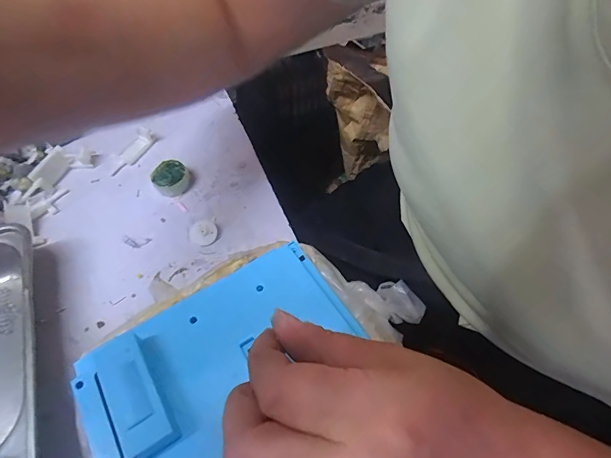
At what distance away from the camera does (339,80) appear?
1.939 feet

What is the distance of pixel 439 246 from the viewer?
0.866 feet

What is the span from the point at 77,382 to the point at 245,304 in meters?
0.102

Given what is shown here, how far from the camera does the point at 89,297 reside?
309 millimetres

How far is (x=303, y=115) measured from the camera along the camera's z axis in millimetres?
1101

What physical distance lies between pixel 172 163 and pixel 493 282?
0.289 meters

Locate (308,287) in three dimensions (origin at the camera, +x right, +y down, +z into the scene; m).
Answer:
(0.002, 0.039, 0.257)

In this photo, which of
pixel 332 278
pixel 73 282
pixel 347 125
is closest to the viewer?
pixel 332 278

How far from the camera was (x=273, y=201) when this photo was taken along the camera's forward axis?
361 millimetres

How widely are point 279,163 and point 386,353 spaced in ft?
3.255

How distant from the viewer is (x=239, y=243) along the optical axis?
337 mm

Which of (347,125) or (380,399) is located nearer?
(380,399)

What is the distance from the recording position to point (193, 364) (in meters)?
0.222

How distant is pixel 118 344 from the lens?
217mm

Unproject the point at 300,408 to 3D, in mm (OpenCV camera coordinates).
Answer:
(-2, 63, 136)

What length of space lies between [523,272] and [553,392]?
0.190 metres

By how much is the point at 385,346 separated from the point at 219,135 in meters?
0.308

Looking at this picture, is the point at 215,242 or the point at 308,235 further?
the point at 308,235

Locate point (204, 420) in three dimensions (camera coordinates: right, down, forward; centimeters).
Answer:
(-5.3, 10.1, 20.6)

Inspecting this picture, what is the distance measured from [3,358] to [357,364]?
0.893 feet

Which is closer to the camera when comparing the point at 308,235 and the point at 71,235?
the point at 71,235

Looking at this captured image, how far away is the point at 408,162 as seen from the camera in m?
0.248

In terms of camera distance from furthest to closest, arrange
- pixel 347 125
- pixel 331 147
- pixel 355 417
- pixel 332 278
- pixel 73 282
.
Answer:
1. pixel 331 147
2. pixel 347 125
3. pixel 73 282
4. pixel 332 278
5. pixel 355 417
